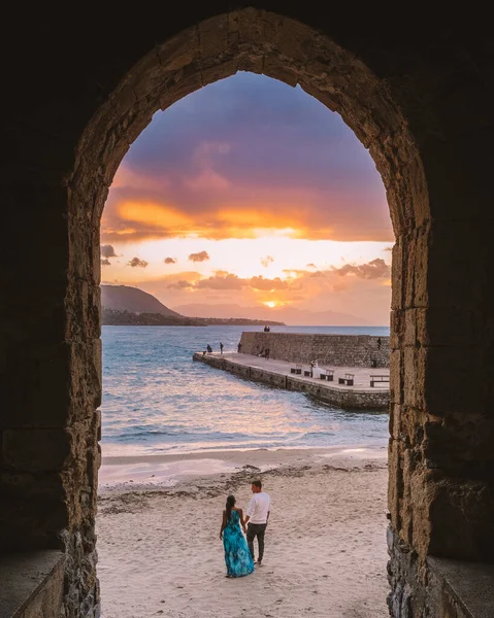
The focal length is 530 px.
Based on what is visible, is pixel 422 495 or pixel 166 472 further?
pixel 166 472

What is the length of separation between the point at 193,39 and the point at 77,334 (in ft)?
7.10

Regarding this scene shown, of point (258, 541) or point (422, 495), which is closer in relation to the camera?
point (422, 495)

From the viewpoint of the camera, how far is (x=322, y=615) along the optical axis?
6156mm

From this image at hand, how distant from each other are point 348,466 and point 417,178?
12926 millimetres

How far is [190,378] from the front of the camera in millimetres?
46656

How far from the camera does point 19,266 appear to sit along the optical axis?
345 cm

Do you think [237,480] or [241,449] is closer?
[237,480]

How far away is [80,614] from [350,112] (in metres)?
4.33

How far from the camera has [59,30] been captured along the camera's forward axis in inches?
137

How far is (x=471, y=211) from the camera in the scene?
3.50 metres

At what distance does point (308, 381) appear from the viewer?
104 feet

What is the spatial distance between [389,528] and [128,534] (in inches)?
266

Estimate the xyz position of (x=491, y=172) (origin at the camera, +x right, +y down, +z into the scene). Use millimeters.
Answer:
(1602, -896, 3498)

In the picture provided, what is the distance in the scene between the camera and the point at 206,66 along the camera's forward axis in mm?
4164

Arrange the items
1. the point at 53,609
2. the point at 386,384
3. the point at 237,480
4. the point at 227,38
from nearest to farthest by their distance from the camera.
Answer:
the point at 53,609 → the point at 227,38 → the point at 237,480 → the point at 386,384

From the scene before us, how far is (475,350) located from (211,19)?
9.08ft

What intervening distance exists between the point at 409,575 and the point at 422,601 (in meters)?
0.24

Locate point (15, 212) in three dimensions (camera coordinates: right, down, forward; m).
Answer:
(-1.49, -0.62, 3.45)

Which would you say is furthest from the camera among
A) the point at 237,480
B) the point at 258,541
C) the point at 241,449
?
the point at 241,449

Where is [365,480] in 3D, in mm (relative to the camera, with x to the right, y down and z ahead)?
(3005, 4351, 13523)

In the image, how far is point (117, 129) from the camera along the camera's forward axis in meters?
4.01

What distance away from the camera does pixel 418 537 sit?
3.63m
